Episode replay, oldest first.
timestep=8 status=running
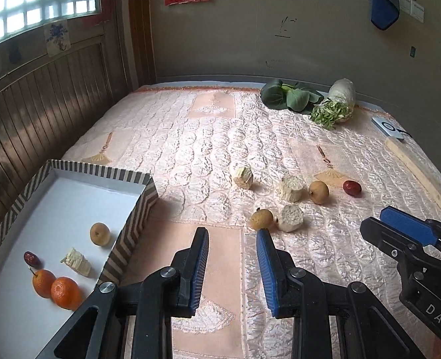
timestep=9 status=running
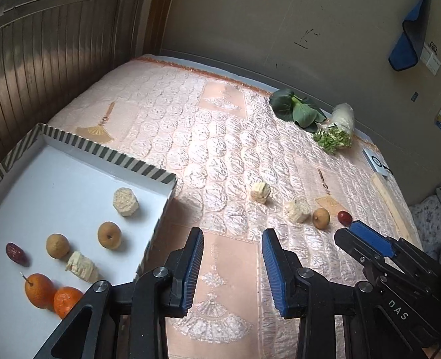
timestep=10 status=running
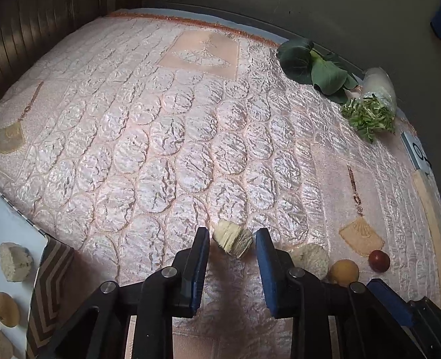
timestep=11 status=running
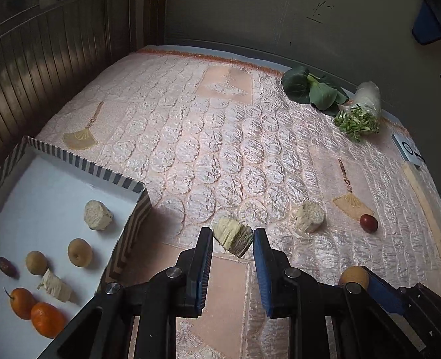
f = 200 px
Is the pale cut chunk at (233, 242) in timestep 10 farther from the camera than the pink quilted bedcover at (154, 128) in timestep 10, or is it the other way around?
pink quilted bedcover
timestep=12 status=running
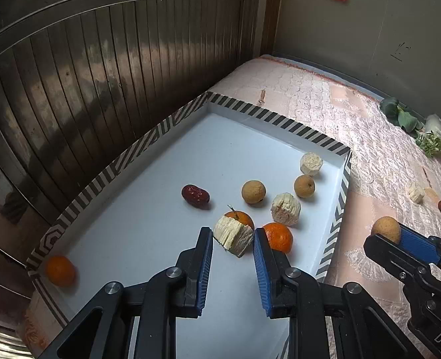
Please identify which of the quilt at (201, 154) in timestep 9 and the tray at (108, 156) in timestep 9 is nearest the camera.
tray
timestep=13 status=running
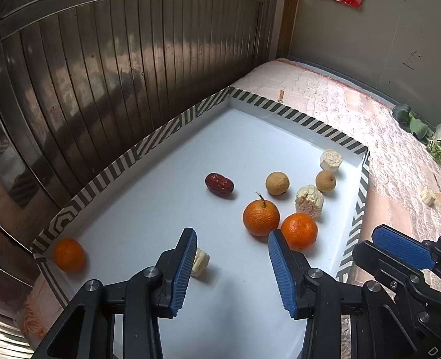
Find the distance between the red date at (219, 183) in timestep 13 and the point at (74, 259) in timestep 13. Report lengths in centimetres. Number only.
15.1
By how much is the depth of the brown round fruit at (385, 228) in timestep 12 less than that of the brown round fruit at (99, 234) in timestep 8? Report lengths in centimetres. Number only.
7.4
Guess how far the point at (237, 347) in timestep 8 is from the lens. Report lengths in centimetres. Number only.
12.4
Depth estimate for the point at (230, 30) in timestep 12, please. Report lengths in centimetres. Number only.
44.2
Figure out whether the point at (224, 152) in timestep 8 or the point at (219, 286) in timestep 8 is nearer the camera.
point at (219, 286) in timestep 8
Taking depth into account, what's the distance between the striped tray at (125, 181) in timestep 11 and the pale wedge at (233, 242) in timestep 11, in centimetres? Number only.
11.4
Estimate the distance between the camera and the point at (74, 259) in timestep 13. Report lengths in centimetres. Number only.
13.0
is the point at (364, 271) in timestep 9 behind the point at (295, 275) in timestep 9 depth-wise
yes
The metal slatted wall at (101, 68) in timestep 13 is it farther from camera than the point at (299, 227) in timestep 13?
yes
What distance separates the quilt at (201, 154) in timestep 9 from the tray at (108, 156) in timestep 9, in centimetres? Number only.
12.9
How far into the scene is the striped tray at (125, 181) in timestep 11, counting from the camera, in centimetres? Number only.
16.9
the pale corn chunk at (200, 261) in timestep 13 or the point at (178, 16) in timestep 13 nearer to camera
pale corn chunk at (200, 261) in timestep 13
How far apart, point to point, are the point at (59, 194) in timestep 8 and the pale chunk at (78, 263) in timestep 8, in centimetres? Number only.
15.9
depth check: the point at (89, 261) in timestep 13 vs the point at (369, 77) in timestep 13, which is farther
point at (369, 77) in timestep 13
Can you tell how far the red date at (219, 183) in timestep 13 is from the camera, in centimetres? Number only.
19.4
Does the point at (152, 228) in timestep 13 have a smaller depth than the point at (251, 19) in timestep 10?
yes
